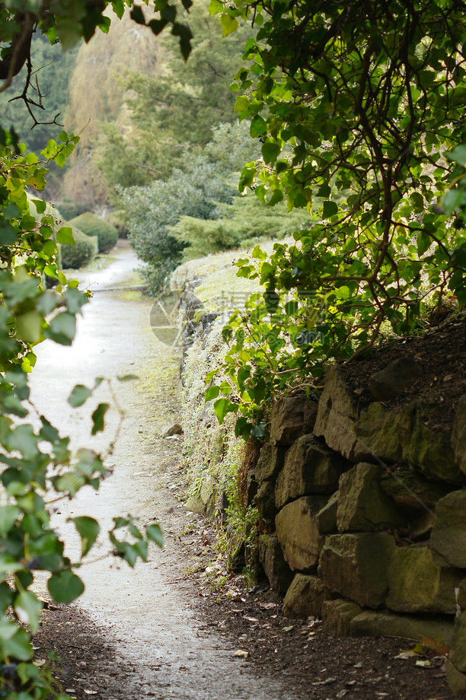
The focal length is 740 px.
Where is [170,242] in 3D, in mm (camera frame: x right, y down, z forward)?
(-1335, -2322, 15896)

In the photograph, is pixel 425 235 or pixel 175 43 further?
pixel 175 43

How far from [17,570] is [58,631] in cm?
306

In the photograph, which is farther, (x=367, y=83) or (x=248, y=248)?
(x=248, y=248)

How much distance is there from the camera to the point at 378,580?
139 inches

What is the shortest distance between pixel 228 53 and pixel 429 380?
21.1 m

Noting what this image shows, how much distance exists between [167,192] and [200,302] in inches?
282

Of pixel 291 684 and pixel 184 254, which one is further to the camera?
pixel 184 254

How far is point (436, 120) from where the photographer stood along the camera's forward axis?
3777mm

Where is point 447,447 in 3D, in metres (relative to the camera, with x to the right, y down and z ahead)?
(0.92, 0.42, 3.20)

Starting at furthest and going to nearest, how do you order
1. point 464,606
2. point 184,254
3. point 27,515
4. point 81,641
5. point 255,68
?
point 184,254
point 81,641
point 255,68
point 464,606
point 27,515

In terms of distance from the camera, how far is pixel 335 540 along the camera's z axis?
383cm

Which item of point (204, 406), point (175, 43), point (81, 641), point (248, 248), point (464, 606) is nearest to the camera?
point (464, 606)

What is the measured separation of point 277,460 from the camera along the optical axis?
4821mm

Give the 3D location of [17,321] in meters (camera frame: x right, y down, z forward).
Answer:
(-0.49, -0.07, 1.69)

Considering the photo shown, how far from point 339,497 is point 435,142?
1911mm

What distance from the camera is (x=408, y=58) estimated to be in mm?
3742

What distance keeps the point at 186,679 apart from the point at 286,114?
2844 millimetres

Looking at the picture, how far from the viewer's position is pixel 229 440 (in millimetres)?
6091

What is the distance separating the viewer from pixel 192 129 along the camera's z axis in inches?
891

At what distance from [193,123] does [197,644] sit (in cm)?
2039

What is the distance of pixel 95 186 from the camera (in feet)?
113

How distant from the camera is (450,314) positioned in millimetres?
4166
